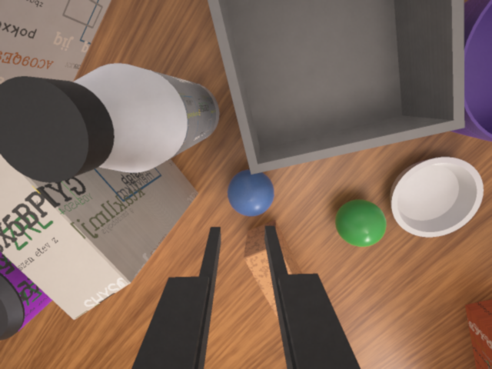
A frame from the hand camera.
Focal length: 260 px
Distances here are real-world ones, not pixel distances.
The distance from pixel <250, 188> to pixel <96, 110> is 13cm.
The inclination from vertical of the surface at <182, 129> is 0 deg.
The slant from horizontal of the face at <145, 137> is 70 deg.
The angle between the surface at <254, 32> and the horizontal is 0 deg.
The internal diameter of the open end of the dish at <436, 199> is 6cm.
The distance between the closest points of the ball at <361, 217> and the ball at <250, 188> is 6cm.
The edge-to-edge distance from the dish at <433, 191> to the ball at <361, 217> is 1cm.
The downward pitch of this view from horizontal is 72 deg.
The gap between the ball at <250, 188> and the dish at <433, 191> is 10cm.
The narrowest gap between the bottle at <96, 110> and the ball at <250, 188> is 4cm.
